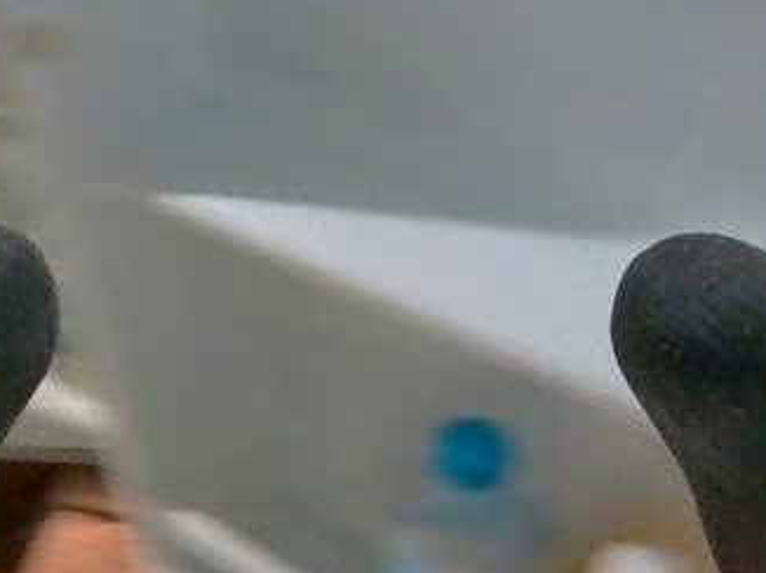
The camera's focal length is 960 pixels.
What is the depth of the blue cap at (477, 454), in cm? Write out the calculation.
Real size ≈ 3.5 cm
Endpoints: (433, 454), (511, 454)
Size in pixels = 511 - 433 = 78 px
Distance = focal length × real size / size in pixels = 960 × 3.5 / 78 = 43.1 cm
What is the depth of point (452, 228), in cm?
33.8
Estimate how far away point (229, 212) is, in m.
0.360
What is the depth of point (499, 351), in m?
0.310
